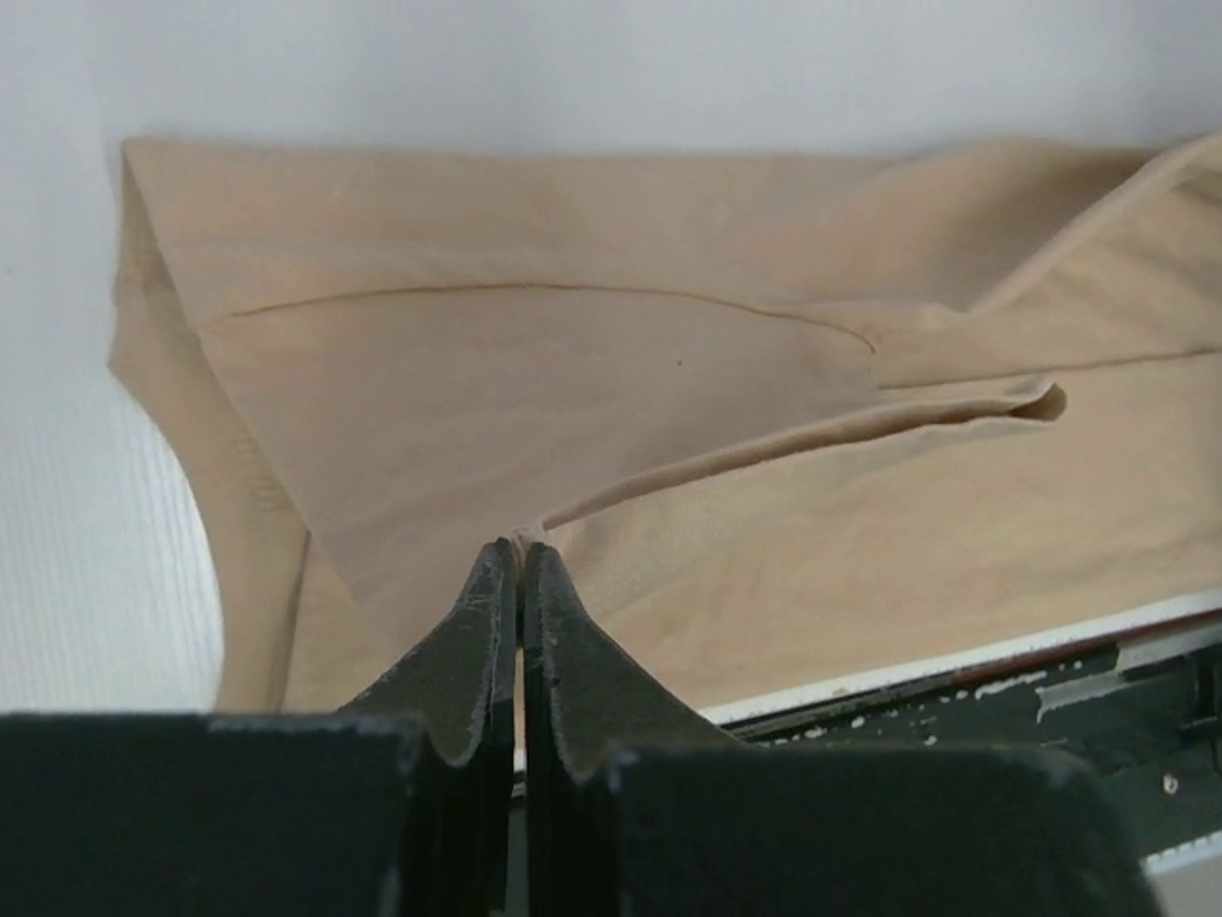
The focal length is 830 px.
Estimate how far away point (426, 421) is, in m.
0.32
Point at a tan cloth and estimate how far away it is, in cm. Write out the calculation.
Position in the image: (713, 367)
Opposite edges: (716, 157), (725, 701)
Apparent size = √((725 - 716)² + (701 - 157)²) = 544 px
Real size ≈ 23.7 cm
Distance from the camera = focal length × real size / apparent size = 830 × 23.7 / 544 = 36.2 cm
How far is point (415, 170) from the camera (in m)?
0.32
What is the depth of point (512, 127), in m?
0.33
